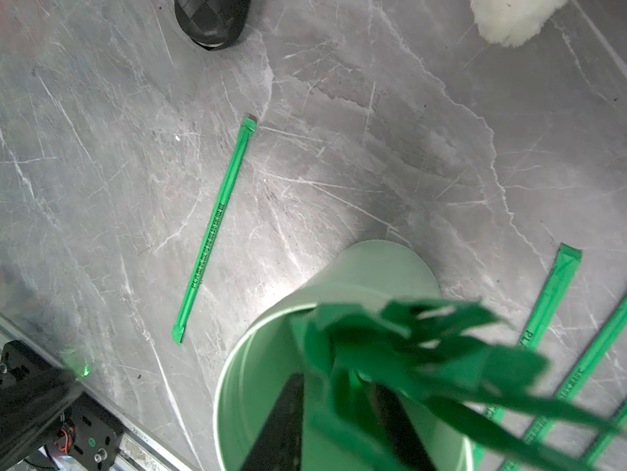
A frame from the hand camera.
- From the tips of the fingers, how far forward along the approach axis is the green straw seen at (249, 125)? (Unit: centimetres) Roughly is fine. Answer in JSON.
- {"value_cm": 22}
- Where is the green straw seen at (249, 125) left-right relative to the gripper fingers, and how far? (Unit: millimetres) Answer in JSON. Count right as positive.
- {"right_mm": -76}
